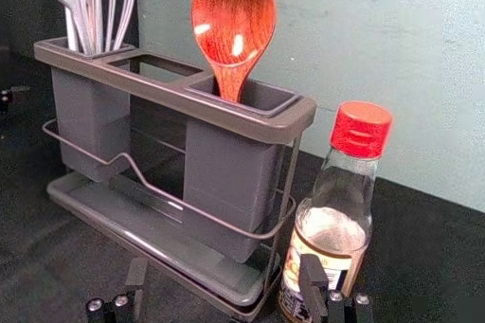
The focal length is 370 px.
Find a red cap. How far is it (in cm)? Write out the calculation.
Location: (363, 124)
Opposite edges: (335, 122), (386, 136)
Span in the image = √((386 − 335)² + (136 − 122)²) = 53 px
Actual span ≈ 2.7 cm
Distance from the camera = focal length × actual span ÷ span in the image = 370 × 2.7 ÷ 53 = 18.8 cm
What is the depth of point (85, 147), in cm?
33.3
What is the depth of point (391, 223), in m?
0.39
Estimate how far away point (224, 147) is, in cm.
24.0
